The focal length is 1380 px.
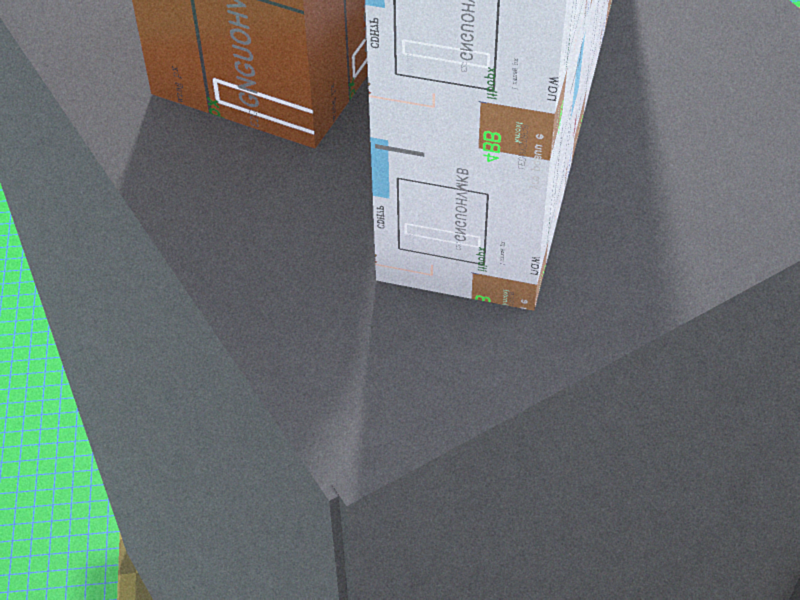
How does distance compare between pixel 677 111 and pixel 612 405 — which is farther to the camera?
pixel 677 111

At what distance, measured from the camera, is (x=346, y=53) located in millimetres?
516

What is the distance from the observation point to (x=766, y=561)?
2.343 ft

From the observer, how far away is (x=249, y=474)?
522 mm

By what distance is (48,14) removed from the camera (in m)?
0.57

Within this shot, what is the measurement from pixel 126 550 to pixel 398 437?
784mm

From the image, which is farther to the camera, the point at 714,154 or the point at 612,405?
the point at 714,154

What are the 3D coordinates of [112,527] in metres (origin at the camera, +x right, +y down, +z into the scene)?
(-0.407, 0.322, 1.954)

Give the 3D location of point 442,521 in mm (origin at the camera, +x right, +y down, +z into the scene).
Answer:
(14, 75, 468)

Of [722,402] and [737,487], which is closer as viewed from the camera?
[722,402]

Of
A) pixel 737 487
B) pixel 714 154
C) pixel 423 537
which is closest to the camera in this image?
pixel 423 537

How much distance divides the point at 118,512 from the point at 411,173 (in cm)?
71.5

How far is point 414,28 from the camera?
387 mm

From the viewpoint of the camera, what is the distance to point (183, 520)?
2.467 ft

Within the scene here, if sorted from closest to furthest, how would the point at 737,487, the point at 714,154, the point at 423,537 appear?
the point at 423,537
the point at 714,154
the point at 737,487

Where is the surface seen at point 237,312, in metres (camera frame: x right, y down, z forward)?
(-0.055, 0.004, 0.471)

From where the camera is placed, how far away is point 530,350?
46.0 cm

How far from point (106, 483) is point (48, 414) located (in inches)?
41.67

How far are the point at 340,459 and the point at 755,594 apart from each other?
39.2cm

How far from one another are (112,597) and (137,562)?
805 mm

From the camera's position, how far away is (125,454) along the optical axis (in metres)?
0.86

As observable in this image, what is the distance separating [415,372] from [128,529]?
26.26 inches

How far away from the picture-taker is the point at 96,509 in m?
1.97
